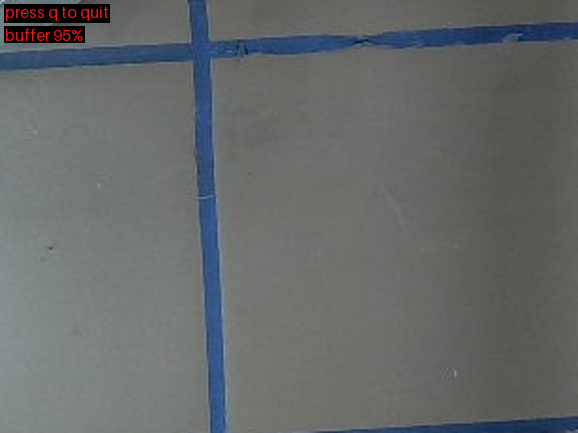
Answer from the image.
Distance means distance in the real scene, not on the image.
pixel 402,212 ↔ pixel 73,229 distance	192 millimetres
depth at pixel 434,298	529 millimetres
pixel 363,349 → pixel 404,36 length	186 millimetres
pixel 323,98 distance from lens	501 millimetres
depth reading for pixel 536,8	504 millimetres
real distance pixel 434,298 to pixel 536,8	177 millimetres
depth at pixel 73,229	501 millimetres
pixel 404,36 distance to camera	500 millimetres
